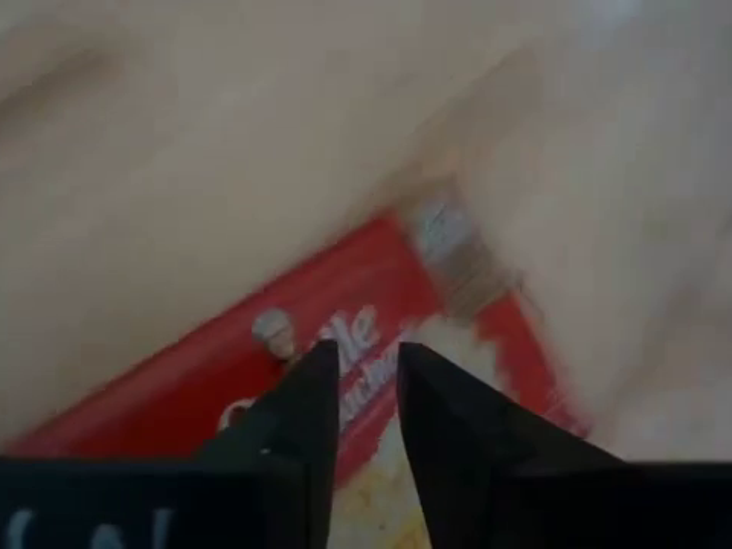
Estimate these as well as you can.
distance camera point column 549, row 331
18.7 cm
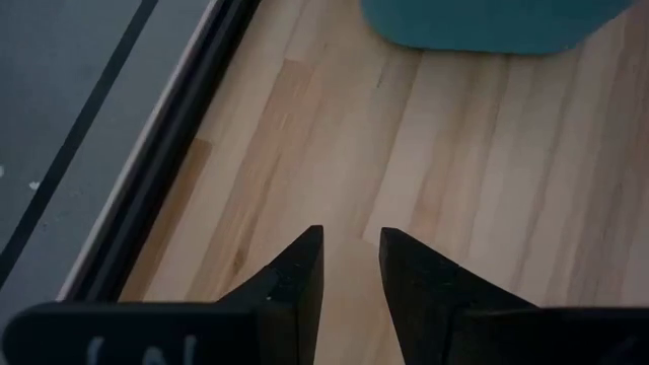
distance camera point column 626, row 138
19.2 cm
